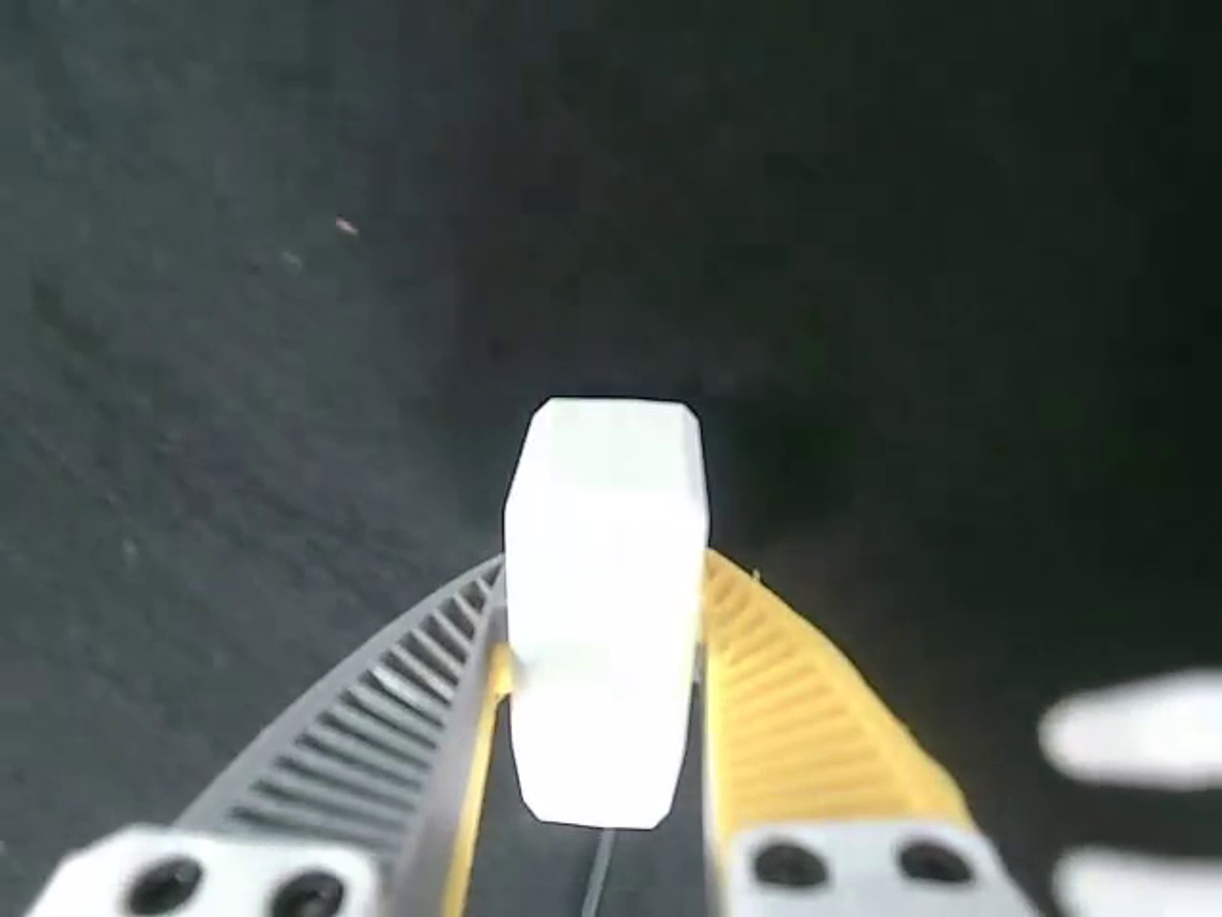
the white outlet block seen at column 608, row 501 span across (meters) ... 0.023
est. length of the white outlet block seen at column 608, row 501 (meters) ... 0.060
